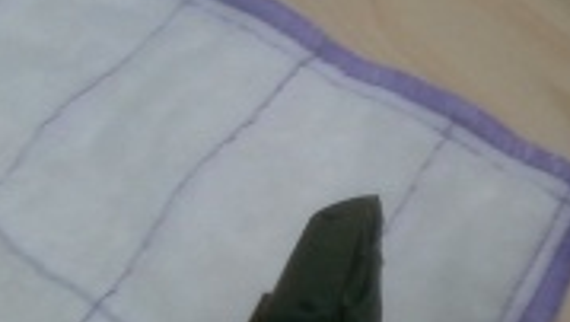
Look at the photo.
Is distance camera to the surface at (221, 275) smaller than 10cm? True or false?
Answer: False
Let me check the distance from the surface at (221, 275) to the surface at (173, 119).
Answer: 4.8cm
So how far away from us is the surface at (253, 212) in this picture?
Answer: 17.4cm
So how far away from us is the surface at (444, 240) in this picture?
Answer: 16.0cm
